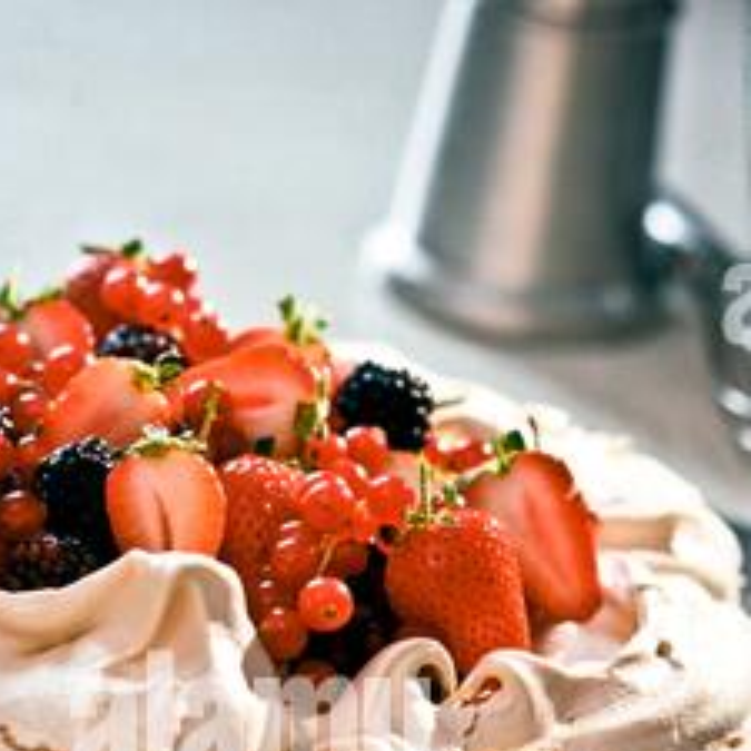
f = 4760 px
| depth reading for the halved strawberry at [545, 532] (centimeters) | 97.9 |
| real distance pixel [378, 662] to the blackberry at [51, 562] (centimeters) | 6.9 |
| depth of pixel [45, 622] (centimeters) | 92.9 |
